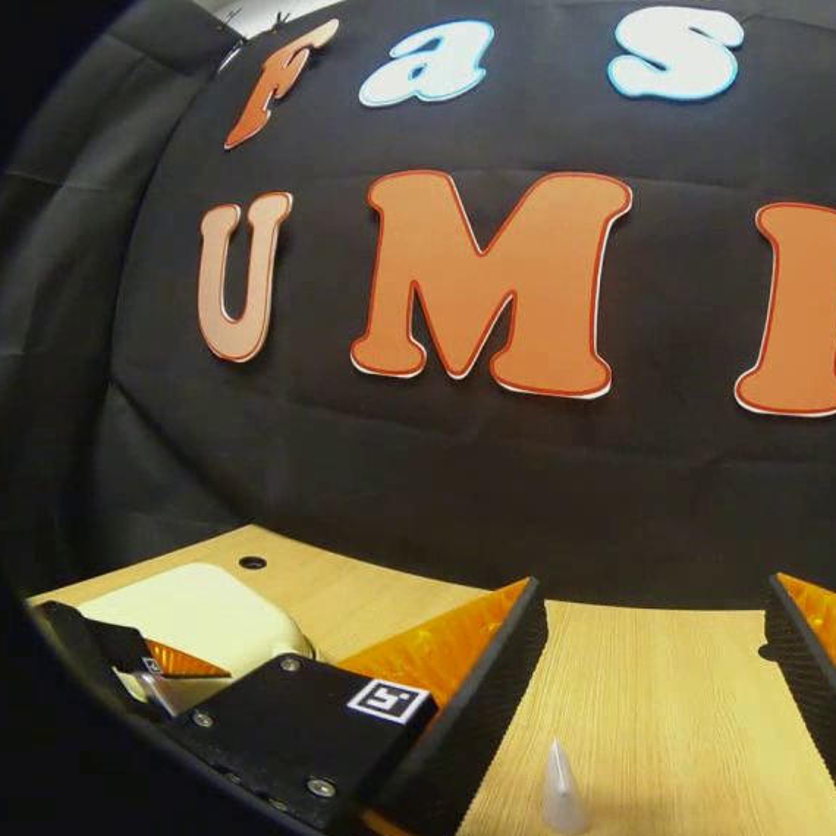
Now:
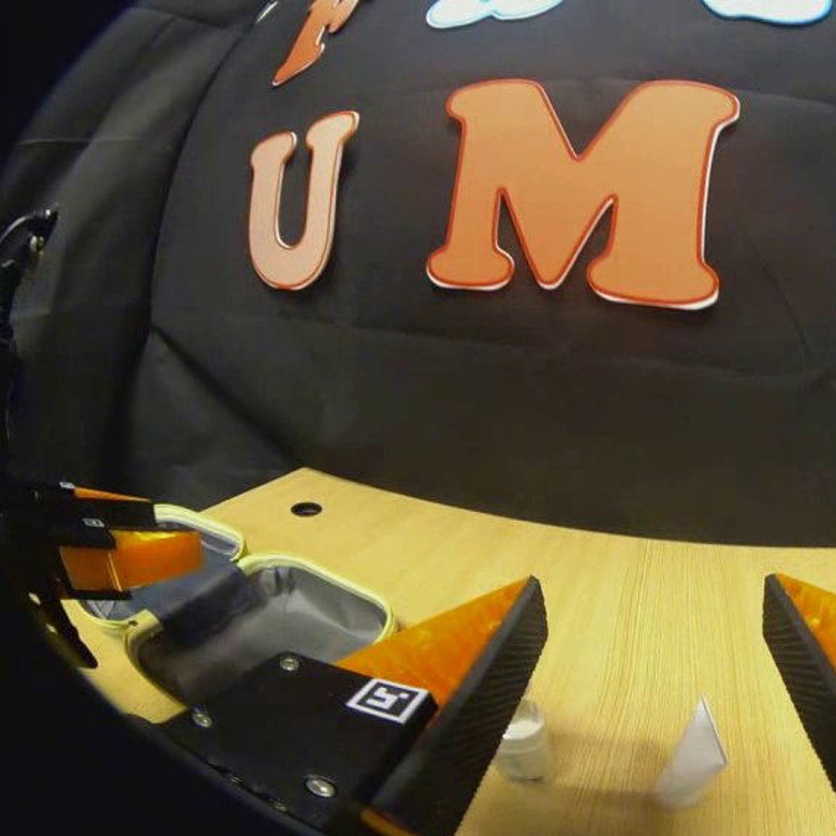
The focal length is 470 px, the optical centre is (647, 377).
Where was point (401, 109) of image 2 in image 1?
[330, 192]
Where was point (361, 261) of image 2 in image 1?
[295, 340]
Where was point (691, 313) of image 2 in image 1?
[587, 402]
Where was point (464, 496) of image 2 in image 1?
[394, 561]
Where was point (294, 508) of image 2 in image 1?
[241, 560]
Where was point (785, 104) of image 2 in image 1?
[680, 190]
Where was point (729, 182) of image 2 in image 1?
[622, 275]
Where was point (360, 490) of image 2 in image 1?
[300, 548]
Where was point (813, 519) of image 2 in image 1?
[721, 585]
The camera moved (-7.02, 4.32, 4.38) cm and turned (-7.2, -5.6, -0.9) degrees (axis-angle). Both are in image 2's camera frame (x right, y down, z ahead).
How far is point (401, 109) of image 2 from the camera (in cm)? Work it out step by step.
Match in image 1: (330, 192)
Lens distortion: too large to triangulate
Depth by eye ≈ 50.5 cm
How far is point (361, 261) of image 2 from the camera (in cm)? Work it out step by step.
Match in image 1: (295, 340)
Lens distortion: too large to triangulate
Depth by eye ≈ 56.5 cm
